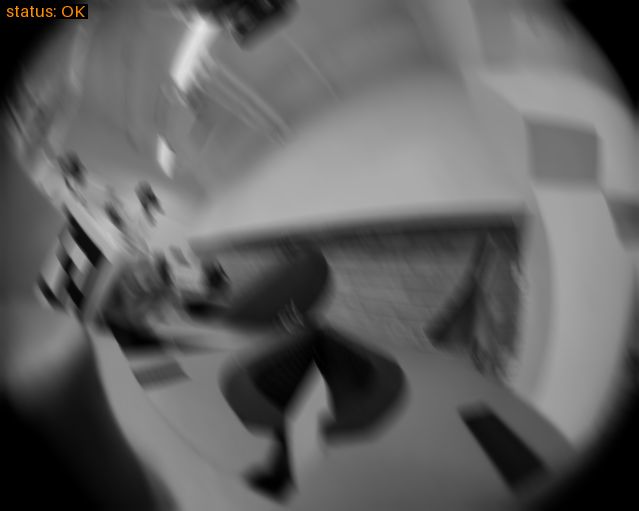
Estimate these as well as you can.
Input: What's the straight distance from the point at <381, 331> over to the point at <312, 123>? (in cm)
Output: 196 centimeters
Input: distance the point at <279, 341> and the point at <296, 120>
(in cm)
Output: 258 centimeters
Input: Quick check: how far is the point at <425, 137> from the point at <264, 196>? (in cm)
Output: 133 centimeters
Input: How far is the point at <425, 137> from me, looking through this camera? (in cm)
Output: 56 centimeters
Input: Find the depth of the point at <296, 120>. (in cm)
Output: 174 centimeters
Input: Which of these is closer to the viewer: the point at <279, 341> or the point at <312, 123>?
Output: the point at <279, 341>
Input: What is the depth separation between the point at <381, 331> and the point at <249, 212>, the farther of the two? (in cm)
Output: 91 centimeters
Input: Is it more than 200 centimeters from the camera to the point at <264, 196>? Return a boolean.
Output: false
